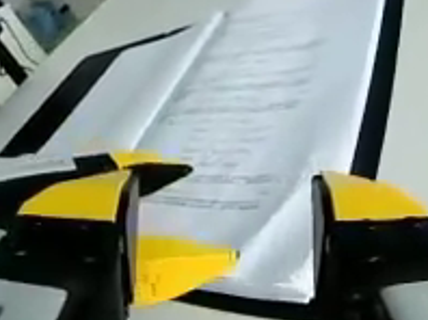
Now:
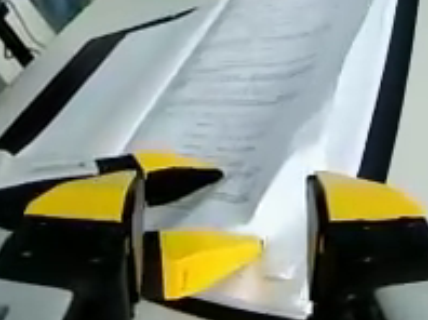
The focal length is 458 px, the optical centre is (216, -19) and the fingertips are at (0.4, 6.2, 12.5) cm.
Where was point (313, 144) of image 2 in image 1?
[309, 150]
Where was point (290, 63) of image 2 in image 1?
[284, 74]
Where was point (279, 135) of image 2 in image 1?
[275, 140]
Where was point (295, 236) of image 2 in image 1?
[298, 237]
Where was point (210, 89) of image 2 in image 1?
[207, 99]
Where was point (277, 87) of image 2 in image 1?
[271, 95]
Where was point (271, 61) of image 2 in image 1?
[264, 72]
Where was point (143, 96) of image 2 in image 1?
[144, 108]
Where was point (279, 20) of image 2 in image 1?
[272, 34]
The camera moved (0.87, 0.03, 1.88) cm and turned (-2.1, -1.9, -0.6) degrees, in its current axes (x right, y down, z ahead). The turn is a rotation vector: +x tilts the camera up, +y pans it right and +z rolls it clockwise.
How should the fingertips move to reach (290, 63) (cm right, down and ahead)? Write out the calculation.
Match in image 1: (284, 74)
Lens distortion: small
Corrected for the turn = (284, 74) rotated by (2.1, 1.9, 0.6) degrees = (298, 58)
Shift in x = 298 - 290 = 8 px, too small to triangulate
Depth by eye: about 30.4 cm
Right of the camera: about 5.0 cm
Down from the camera: about 5.6 cm
From the fingertips = (right, down, depth) - fingertips = (5.0, 5.6, 30.4) - (0.4, 6.2, 12.5) = (4.6, -0.6, 17.9) cm
Between the fingers? no
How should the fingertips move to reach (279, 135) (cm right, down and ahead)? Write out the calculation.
Match in image 1: (275, 140)
Lens distortion: too large to triangulate
Depth by eye: about 24.4 cm
Right of the camera: about 3.5 cm
Down from the camera: about 8.6 cm
From the fingertips = (right, down, depth) - fingertips = (3.5, 8.6, 24.4) - (0.4, 6.2, 12.5) = (3.1, 2.4, 11.9) cm
Between the fingers? no
